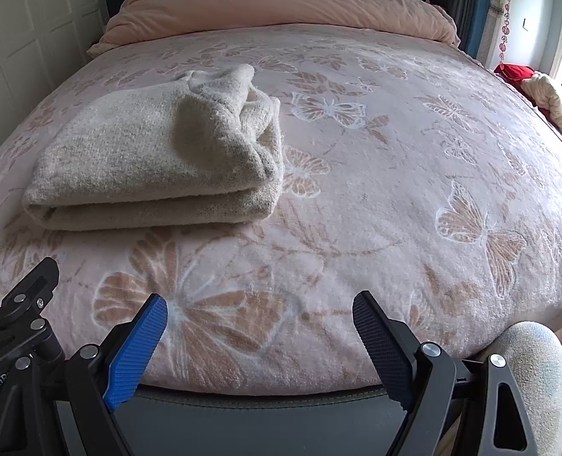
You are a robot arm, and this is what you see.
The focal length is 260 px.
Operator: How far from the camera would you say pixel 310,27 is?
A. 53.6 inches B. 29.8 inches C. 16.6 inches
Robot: B.
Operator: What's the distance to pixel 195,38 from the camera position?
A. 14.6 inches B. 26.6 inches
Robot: B.
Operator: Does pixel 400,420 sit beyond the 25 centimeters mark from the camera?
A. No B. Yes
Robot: A.
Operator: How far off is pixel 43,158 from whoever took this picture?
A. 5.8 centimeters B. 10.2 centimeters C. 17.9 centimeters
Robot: C.
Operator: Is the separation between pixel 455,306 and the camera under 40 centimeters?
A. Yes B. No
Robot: A.
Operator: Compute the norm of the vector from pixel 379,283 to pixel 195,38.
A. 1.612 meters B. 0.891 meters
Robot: B.
